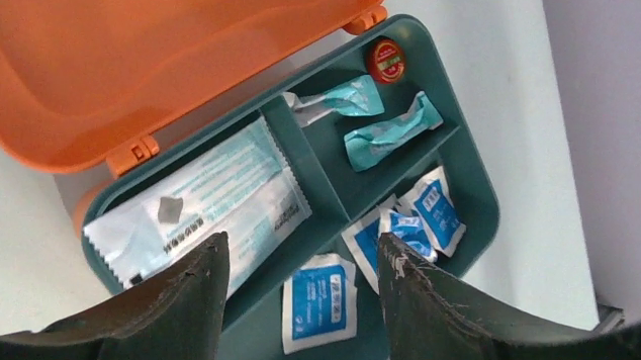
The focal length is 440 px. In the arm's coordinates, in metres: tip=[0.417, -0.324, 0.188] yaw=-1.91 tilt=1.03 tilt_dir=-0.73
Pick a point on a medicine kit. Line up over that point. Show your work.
Medicine kit: pixel (87, 41)
Going straight down, the gripper lands at: (167, 228)
Offset right in the image ≈ -0.060 m
Offset up in the image ≈ 0.088 m
Image right, in the arm's axes = (cos(yaw), sin(yaw)) = (cos(-1.91), sin(-1.91)) = (-0.333, -0.943)
Image up, in the arm's axes = (-sin(yaw), cos(yaw)) = (0.943, -0.333)
Move = offset right × image right + offset up × image up = -0.060 × (-0.333, -0.943) + 0.088 × (0.943, -0.333) = (0.103, 0.027) m
Target = tip + move = (0.417, -0.324) + (0.103, 0.027) = (0.520, -0.297) m
Distance to move = √(0.103² + 0.027²) = 0.106 m
Lined up before moving (within 0.02 m)? 0.106 ≥ 0.02, so no
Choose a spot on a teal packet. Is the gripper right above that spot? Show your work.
Teal packet: pixel (373, 141)
Going straight down, the gripper lands at: (167, 228)
Offset right in the image ≈ 0.086 m
Offset up in the image ≈ 0.051 m
Image right, in the arm's axes = (cos(yaw), sin(yaw)) = (cos(-1.91), sin(-1.91)) = (-0.333, -0.943)
Image up, in the arm's axes = (-sin(yaw), cos(yaw)) = (0.943, -0.333)
Move = offset right × image right + offset up × image up = 0.086 × (-0.333, -0.943) + 0.051 × (0.943, -0.333) = (0.019, -0.098) m
Target = tip + move = (0.417, -0.324) + (0.019, -0.098) = (0.436, -0.422) m
Distance to move = √(0.019² + (-0.098)²) = 0.100 m
Lined up (within 0.02 m)? 0.100 ≥ 0.02, so no
